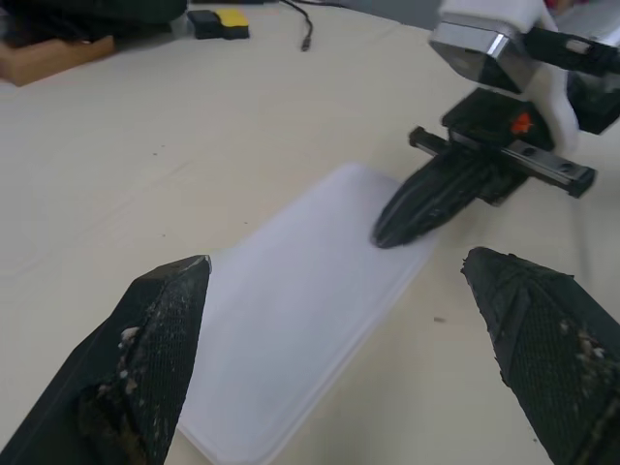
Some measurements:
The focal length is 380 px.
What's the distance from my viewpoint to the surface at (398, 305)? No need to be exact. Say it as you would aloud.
twenty-three centimetres
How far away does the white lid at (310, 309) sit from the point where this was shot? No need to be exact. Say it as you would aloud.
twenty-two centimetres
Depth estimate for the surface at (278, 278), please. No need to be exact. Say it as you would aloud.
twenty-four centimetres
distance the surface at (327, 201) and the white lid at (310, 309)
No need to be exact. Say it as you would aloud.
nine centimetres
